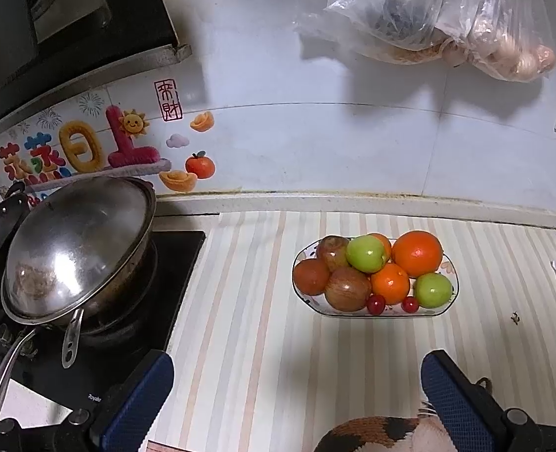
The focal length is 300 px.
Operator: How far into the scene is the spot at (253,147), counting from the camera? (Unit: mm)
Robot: 549 mm
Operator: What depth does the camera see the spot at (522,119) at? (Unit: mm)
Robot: 401 mm
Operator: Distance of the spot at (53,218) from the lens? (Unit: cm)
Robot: 36.4 cm
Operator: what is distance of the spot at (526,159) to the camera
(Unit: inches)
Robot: 17.8 in
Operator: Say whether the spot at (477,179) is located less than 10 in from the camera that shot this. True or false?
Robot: false
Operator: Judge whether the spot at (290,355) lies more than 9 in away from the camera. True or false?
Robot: true
